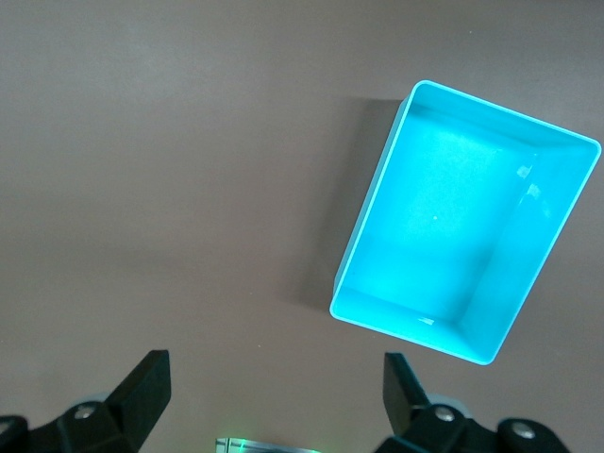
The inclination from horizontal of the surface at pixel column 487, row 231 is 0 degrees.
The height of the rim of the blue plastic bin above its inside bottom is 4.3 inches.
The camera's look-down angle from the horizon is 77 degrees.
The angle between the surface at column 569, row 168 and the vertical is 1 degree.
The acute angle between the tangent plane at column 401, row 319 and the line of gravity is 1 degree.
